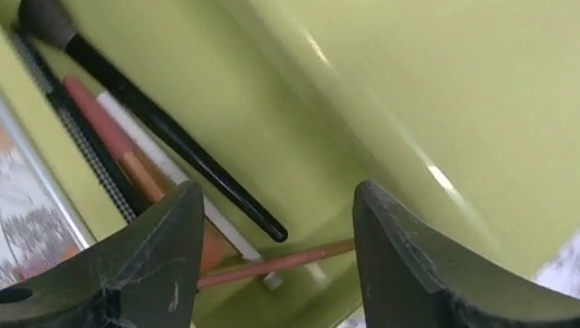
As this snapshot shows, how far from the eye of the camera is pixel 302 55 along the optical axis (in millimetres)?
209

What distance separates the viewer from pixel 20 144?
212 mm

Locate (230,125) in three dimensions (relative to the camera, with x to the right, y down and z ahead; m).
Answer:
(-0.031, -0.020, 0.289)

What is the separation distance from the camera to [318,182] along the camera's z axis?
0.957 ft

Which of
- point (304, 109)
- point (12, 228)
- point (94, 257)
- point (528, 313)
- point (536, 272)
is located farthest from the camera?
point (12, 228)

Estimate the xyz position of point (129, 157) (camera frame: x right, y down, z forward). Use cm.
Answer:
(-7.7, -0.3, 26.6)

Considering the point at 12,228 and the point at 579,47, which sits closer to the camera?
the point at 579,47

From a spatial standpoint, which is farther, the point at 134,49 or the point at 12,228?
the point at 12,228

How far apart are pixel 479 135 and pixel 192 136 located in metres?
0.142

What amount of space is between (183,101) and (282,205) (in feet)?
0.240

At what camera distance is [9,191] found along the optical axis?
1.072ft

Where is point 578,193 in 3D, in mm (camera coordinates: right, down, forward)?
(104, 11, 204)

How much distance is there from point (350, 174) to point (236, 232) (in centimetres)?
6.9

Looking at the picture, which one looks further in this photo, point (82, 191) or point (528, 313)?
point (82, 191)

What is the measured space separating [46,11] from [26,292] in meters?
0.229

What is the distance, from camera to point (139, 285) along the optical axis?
0.087m

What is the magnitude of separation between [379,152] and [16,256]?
8.87 inches

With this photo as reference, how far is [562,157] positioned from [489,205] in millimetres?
35

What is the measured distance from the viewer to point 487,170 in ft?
0.663

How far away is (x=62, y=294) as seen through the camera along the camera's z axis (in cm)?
7.6

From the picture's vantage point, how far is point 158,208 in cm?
12.1

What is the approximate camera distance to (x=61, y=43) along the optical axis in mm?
269

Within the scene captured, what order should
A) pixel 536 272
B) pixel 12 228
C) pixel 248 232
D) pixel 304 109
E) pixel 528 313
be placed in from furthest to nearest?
pixel 12 228, pixel 304 109, pixel 248 232, pixel 536 272, pixel 528 313
